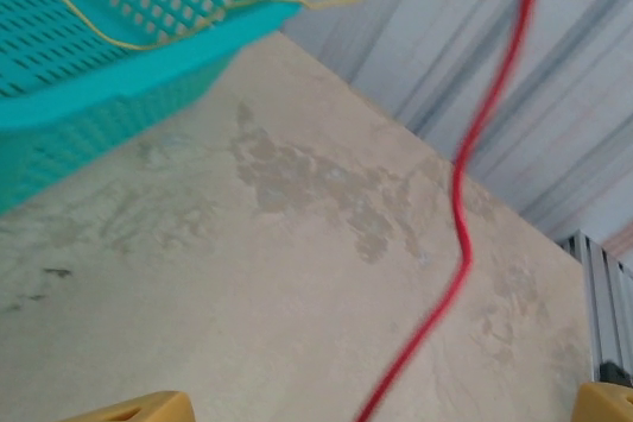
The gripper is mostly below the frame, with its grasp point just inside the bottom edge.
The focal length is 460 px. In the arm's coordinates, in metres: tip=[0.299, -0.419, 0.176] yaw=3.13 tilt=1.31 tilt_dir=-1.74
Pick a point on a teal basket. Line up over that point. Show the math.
Teal basket: pixel (77, 94)
Where the gripper would land: below the image
Gap right in the image: about -0.101 m
Gap up in the image: about 0.110 m
Image right, in the arm's axes = (cos(yaw), sin(yaw)) = (cos(3.13), sin(3.13)) = (-1.000, 0.012)
Image up, in the arm's axes = (-sin(yaw), cos(yaw)) = (-0.012, -1.000)
Move = gap right * image right + gap up * image up = -0.101 * (-1.000, 0.012) + 0.110 * (-0.012, -1.000) = (0.100, -0.111) m
Target = tip + move = (0.299, -0.419) + (0.100, -0.111) = (0.399, -0.530) m
Distance to move = sqrt(0.100^2 + (-0.111)^2) = 0.149 m
Already lined up (within 0.02 m)? 0.149 >= 0.02, so no
